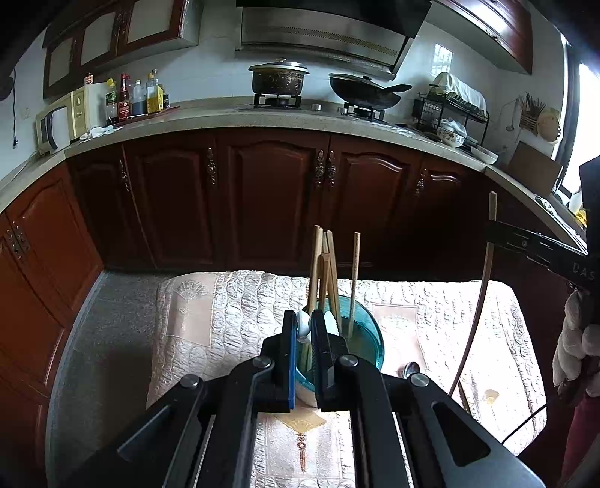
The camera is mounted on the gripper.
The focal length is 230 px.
**I need to know which is nearer the camera, the quilted cover at (225, 312) or the wok at (365, 92).**
quilted cover

**depth check: the white spoon at (303, 326) vs the dish rack at (449, 113), which is farther**
dish rack

**Find the depth of the pot at (279, 77). Answer in centimeters. Just the number.**
67.6

**How far away from the viewer does the surface at (124, 279) sit in centimeters? Just the number.**
103.3

**If I'm looking through this camera, how far away is the surface at (289, 257) in centimeters? Just the number.**
106.9

